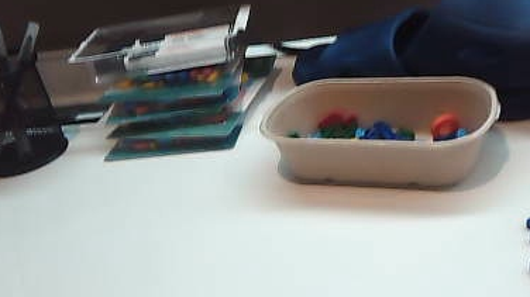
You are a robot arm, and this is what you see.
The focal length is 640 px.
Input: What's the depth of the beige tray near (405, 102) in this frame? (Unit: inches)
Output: 22 in
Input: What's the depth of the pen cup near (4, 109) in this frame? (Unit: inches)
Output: 24 in
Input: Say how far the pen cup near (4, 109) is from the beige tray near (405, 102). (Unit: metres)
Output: 0.37 m
